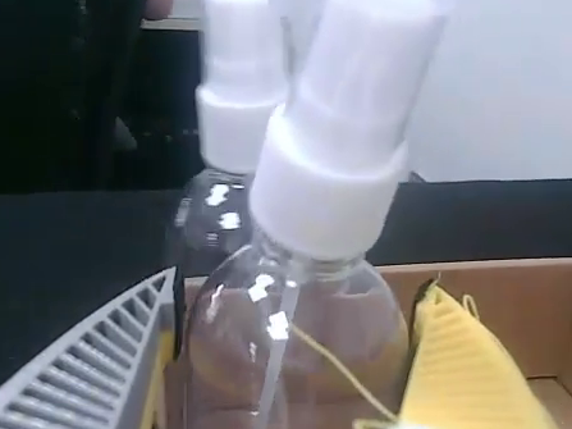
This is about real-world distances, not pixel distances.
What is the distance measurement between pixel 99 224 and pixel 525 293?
0.757 feet

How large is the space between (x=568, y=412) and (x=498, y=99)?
0.957 meters

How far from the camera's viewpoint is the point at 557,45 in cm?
94.7

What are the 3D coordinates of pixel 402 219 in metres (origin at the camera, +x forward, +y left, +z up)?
(0.385, -0.075, -0.003)

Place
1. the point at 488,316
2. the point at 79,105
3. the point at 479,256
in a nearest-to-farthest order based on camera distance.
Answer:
the point at 488,316, the point at 479,256, the point at 79,105

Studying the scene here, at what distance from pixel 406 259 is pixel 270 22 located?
244 millimetres

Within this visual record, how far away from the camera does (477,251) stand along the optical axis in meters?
0.357

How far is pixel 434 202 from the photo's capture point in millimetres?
416

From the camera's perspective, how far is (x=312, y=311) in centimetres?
10.2

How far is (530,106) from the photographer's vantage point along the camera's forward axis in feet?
3.331

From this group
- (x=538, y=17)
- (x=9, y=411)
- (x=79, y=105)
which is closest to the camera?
(x=9, y=411)

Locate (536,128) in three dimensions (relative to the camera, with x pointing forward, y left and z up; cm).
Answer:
(100.7, -41.8, 14.5)

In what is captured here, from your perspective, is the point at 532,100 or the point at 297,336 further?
the point at 532,100

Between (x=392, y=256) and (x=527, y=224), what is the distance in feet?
0.379

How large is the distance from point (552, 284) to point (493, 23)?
99.3 centimetres

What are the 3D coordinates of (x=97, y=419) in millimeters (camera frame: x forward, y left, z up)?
(86, 28, -30)

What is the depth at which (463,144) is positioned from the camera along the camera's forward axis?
1194 millimetres

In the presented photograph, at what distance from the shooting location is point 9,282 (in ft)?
0.905

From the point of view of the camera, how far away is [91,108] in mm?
597

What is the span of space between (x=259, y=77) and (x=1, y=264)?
0.747 ft

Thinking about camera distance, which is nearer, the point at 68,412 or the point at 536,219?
the point at 68,412

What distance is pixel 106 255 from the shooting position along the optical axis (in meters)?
0.308

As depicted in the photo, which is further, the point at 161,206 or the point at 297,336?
the point at 161,206
